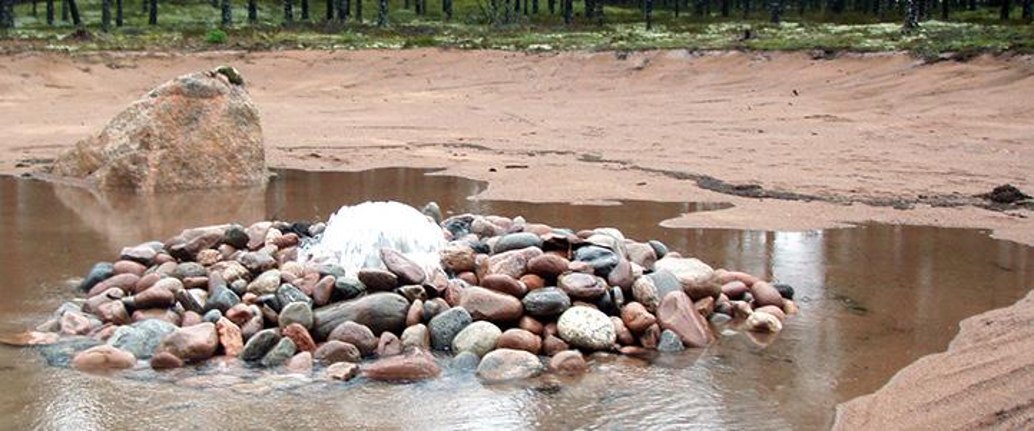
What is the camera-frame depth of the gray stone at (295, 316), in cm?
556.6
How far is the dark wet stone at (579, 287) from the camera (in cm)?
583.6
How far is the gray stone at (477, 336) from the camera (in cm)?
544.5
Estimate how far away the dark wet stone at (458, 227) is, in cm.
730.5
